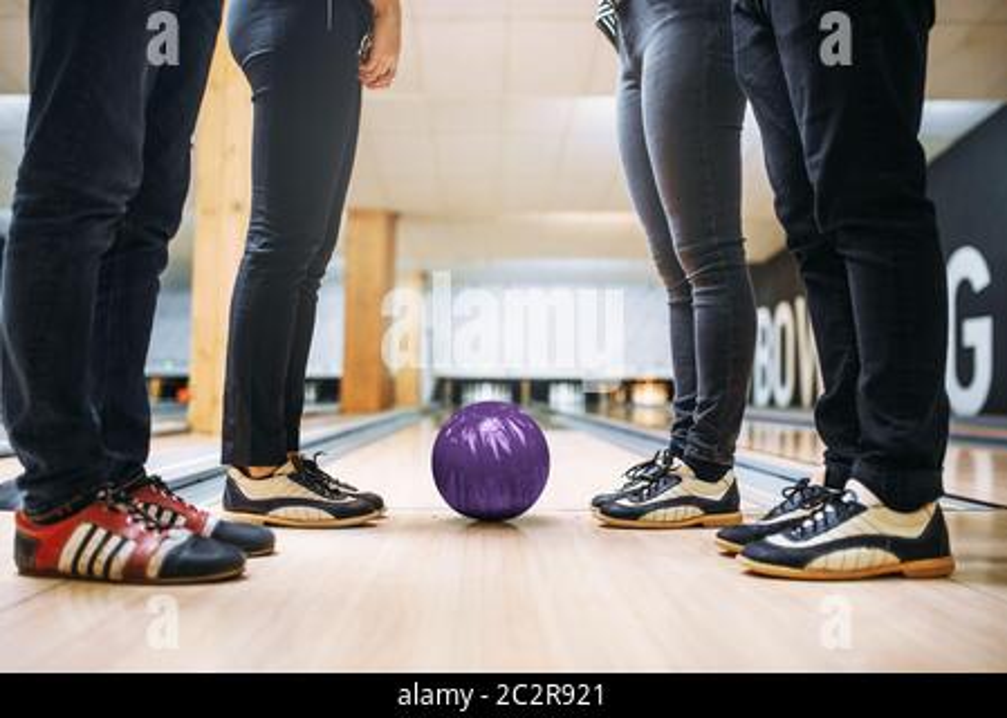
[INFO] the white and black bowling shoe near <855, 541> length estimate: 1 foot
[INFO] depth to the white and black bowling shoe near <855, 541>: 5 feet
[INFO] the bowling shoe near <119, 546> camera range: 5 feet
[INFO] longest side of the bowling shoe near <119, 546>: 1 foot
